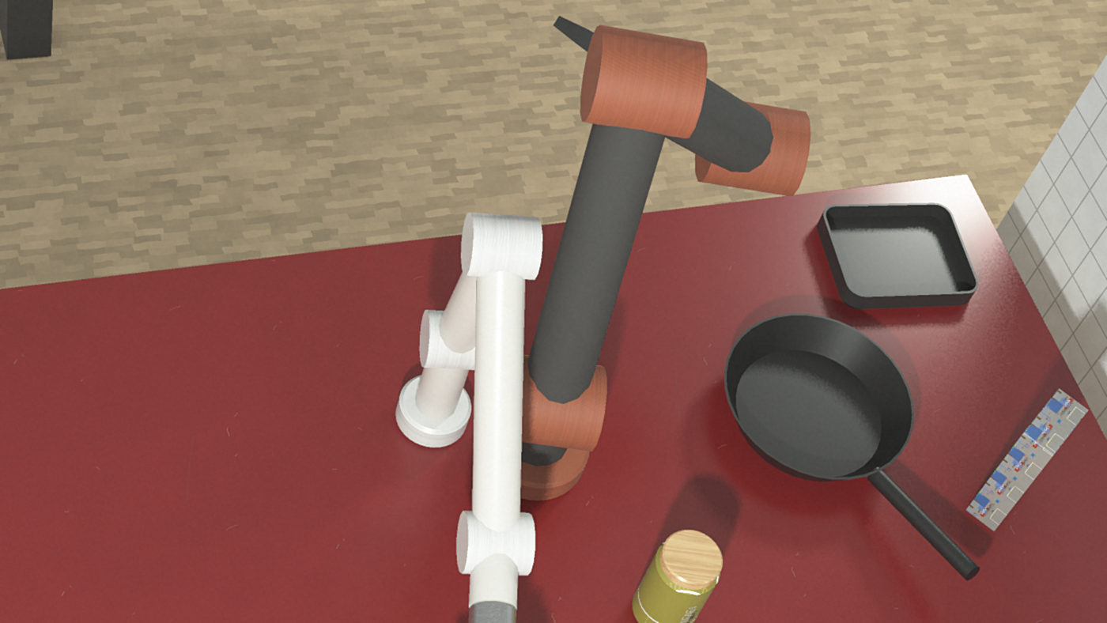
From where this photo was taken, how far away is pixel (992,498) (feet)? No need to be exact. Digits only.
8

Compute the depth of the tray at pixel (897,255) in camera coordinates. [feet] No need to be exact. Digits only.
9

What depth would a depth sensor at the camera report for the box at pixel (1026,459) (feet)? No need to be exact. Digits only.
8

